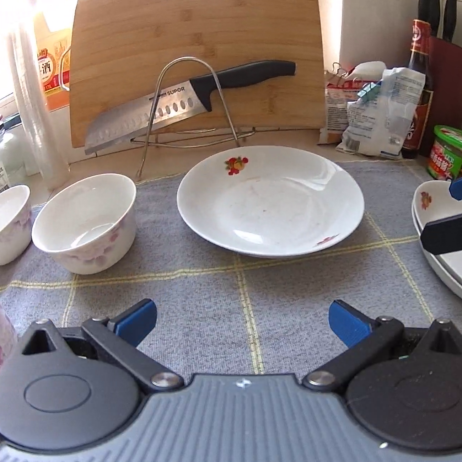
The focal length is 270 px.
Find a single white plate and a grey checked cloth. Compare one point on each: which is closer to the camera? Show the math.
Single white plate: pixel (270, 206), depth: about 27.5 cm
Grey checked cloth: pixel (246, 284), depth: about 21.2 cm
Comparison: 21.2 < 27.5
Closer: grey checked cloth
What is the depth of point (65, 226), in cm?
22.4
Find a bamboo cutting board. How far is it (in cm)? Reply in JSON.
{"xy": [197, 43], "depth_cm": 27.2}
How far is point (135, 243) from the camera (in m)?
0.245
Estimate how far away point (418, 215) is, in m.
0.219
